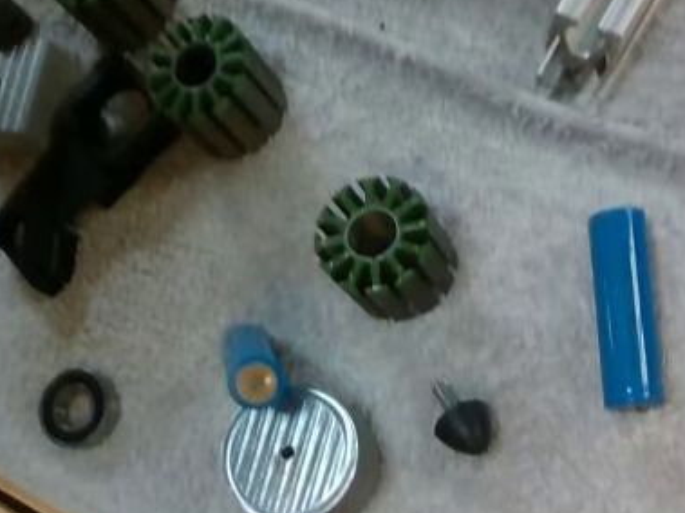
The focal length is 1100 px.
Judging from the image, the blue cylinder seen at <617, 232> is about 7 cm long.
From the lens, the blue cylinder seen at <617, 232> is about 36 cm away.
